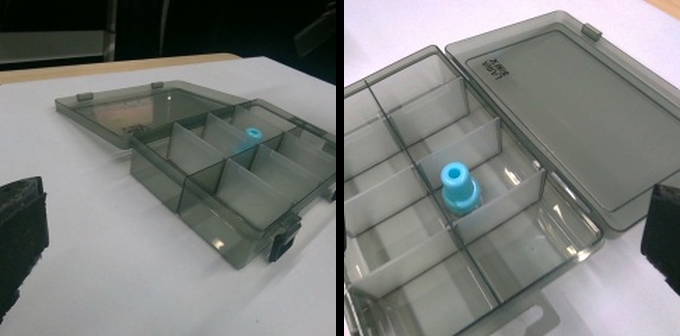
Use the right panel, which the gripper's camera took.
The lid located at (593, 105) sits 26.2 cm from the camera.
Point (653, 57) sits 29.3 cm from the camera.
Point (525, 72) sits 27.5 cm from the camera.
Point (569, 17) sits 31.3 cm from the camera.
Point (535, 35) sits 29.6 cm from the camera.
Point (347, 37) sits 32.2 cm from the camera.
